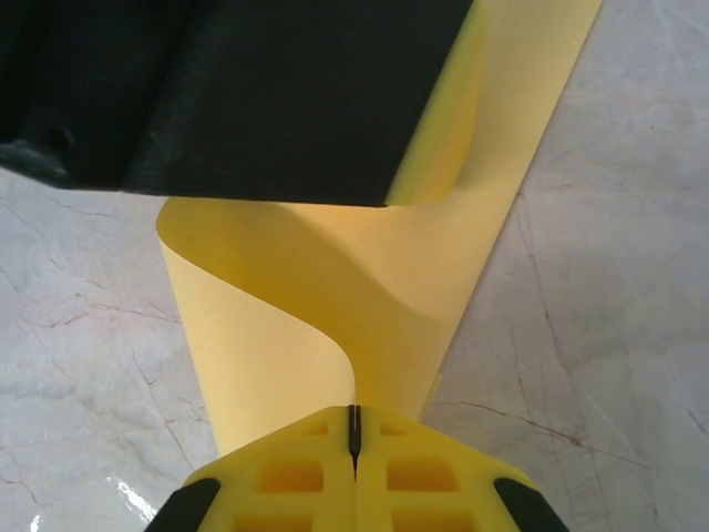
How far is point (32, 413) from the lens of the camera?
17.2cm

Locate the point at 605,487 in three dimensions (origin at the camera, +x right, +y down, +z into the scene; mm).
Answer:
(56, 48, 94)

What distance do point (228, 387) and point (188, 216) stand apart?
2.22 inches

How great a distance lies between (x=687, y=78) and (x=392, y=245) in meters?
0.074

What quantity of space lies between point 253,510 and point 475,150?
0.092 metres

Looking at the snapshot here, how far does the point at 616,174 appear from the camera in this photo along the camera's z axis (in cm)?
9.7

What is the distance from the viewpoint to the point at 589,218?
0.099 metres

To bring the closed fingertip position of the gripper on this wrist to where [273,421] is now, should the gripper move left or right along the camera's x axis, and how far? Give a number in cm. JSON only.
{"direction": "left", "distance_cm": 2.4}

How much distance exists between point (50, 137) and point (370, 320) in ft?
0.272

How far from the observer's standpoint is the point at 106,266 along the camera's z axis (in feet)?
0.528

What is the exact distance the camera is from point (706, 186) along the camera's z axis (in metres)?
0.090

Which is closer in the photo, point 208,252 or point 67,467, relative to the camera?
point 208,252

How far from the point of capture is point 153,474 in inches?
5.72

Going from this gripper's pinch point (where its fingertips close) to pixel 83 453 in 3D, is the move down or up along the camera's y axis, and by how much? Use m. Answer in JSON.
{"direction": "down", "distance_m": 0.034}

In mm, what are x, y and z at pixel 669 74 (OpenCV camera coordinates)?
(70, -42, 94)

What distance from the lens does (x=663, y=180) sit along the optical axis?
9.4 centimetres

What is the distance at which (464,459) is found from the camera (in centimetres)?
6.8

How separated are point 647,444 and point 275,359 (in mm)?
93

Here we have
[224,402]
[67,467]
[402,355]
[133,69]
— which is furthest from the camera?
[67,467]

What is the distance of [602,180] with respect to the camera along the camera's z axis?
9.8cm

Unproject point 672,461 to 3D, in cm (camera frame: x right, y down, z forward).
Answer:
(6.7, 4.0, 8.9)

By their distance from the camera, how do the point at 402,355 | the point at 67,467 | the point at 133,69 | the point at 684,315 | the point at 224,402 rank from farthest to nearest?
the point at 67,467
the point at 224,402
the point at 402,355
the point at 684,315
the point at 133,69

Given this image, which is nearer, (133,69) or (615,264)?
(133,69)

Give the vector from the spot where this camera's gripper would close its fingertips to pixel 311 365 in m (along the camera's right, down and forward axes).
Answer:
(-0.012, -0.008, 0.030)

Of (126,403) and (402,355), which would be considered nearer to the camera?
(402,355)

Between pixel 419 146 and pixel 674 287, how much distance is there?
0.066 m

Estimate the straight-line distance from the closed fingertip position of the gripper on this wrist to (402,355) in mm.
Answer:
27
